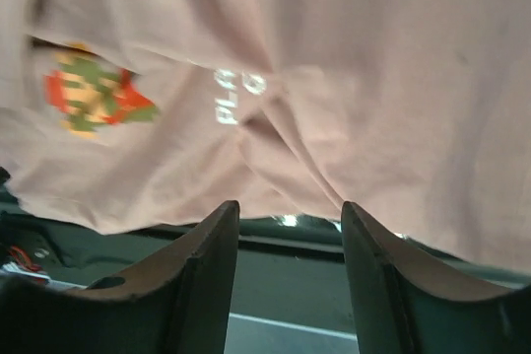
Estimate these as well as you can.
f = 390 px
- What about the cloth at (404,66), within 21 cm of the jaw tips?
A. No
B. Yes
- B
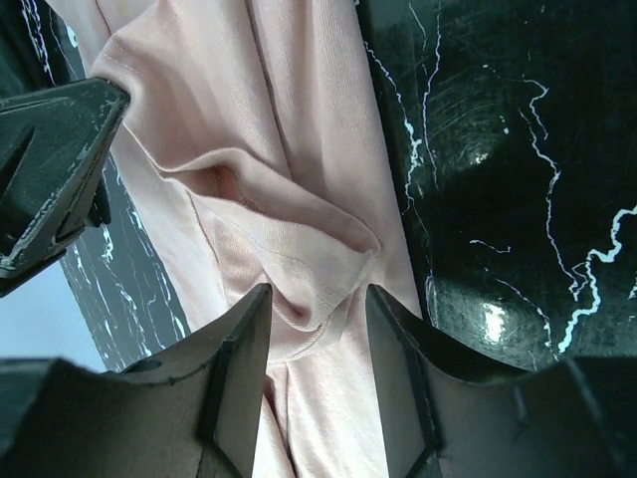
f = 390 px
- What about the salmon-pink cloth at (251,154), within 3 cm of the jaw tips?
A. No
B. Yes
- A
